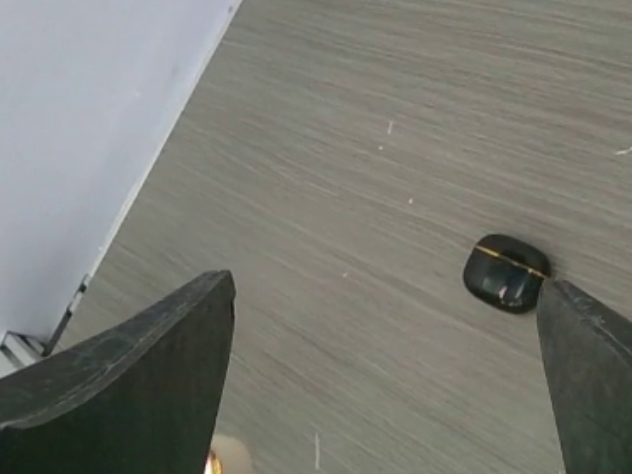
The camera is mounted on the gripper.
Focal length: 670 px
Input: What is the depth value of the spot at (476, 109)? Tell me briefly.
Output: 46.8 cm.
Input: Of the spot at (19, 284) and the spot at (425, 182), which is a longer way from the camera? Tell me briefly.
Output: It's the spot at (19, 284).
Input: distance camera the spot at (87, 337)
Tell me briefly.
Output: Depth: 64.6 cm.
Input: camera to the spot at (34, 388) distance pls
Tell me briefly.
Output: About 8.9 cm.
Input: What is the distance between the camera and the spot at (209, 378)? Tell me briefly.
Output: About 13.6 cm from the camera.
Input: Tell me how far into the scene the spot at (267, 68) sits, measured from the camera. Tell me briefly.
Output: I'd estimate 61.1 cm.
